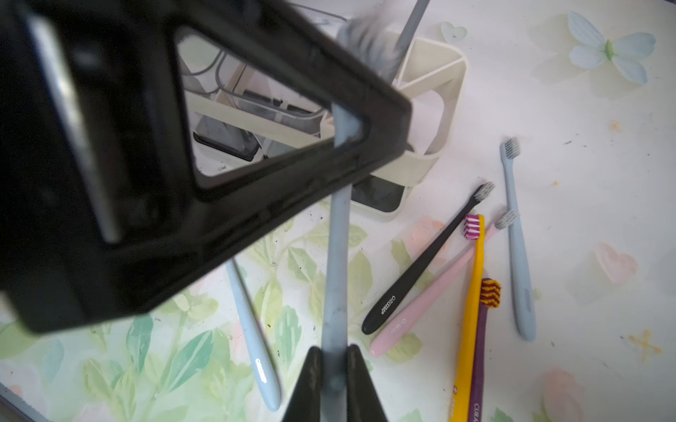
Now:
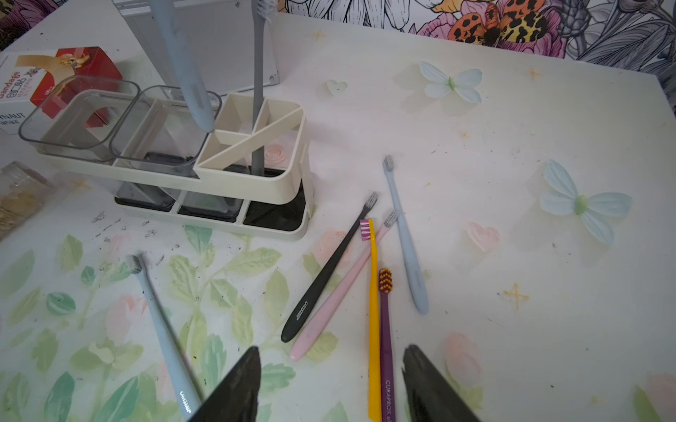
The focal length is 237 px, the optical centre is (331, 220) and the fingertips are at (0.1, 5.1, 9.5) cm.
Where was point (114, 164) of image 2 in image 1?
[216, 98]
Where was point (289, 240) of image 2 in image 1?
[377, 219]
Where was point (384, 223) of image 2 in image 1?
[494, 223]
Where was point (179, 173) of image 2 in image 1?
[295, 125]
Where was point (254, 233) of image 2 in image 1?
[338, 204]
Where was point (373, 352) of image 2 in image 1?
[463, 370]
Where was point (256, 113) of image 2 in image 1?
[401, 56]
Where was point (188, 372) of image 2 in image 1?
[262, 340]
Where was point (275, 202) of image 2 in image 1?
[401, 184]
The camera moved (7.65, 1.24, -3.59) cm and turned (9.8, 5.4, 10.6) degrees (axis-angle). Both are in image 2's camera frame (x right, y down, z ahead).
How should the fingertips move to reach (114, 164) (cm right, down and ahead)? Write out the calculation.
Match in image 1: (216, 98)
Lens distortion: small
With the camera's turn undone = (216, 98) rotated by (-9.8, -5.4, -10.6) degrees = (178, 165)
Disparity in x = 178 − 114 = 64 px
Pixels from centre = 178 − 331 = -153 px
Depth = (focal length × move right − pixels from centre × move ahead) / disparity = (237 × 7.65 − (-153) × (-3.59)) / 64 = (1813.05 − 549.27) / 64 = 1263.78 / 64 = 19.7 cm
Right of the camera ≈ -18.1 cm
Down from the camera ≈ -4.4 cm
From the fingertips = (right, down, depth) − fingertips = (-18.1, -4.4, 19.7) − (0.1, 5.1, 9.5) = (-18.2, -9.5, 10.2) cm
Between the fingers? no
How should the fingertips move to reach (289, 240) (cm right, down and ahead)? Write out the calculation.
Match in image 1: (377, 219)
Lens distortion: small
With the camera's turn undone = (377, 219) rotated by (-9.8, -5.4, -10.6) degrees = (357, 253)
Disparity in x = 357 − 289 = 68 px
Pixels from centre = 357 − 331 = 26 px
Depth = (focal length × move right − pixels from centre × move ahead) / disparity = (237 × 7.65 − 26 × (-3.59)) / 68 = (1813.05 − (-93.34)) / 68 = 1906.39 / 68 = 28.0 cm
Right of the camera ≈ -5.0 cm
Down from the camera ≈ 2.2 cm
From the fingertips = (right, down, depth) − fingertips = (-5.0, 2.2, 28.0) − (0.1, 5.1, 9.5) = (-5.1, -2.9, 18.5) cm
Between the fingers? no
